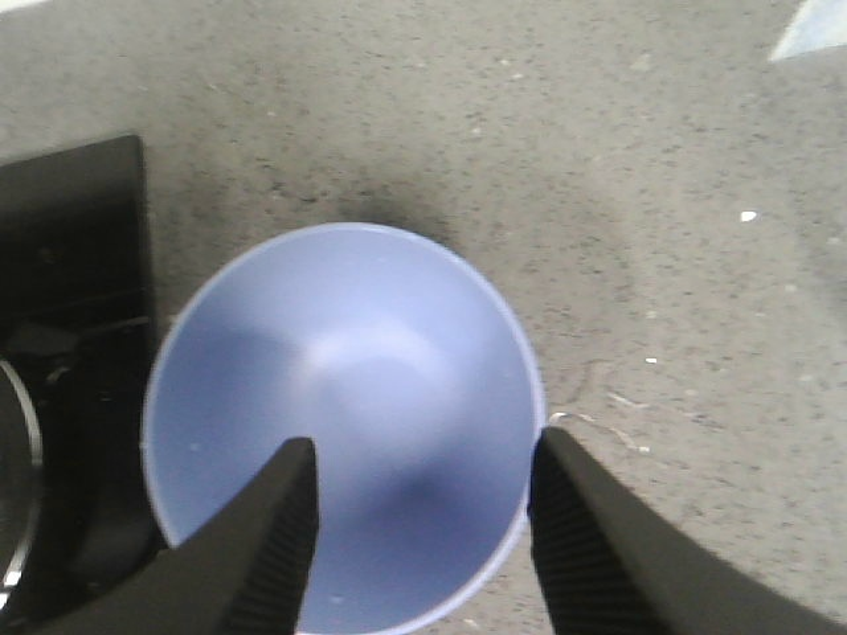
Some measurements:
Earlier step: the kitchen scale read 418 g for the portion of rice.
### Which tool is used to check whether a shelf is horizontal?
A spirit level

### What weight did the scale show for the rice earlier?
The scale showed 418 g for the rice.

### Quick check: fingertips to the lighter blue bowl near (342, 421), along the approach axis, how far? Answer in millimeters.
164 mm

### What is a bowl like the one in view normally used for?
Holding or serving food

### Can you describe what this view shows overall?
An empty, light purplish-blue bowl sits on a speckled grey-brown surface, with two dark gripper fingers reaching in from the bottom. On the left is a black, flat-edged object with part of something round and metallic-rimmed on it. A bit of something white shows in the top right corner.

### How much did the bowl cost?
Can't tell from the photo

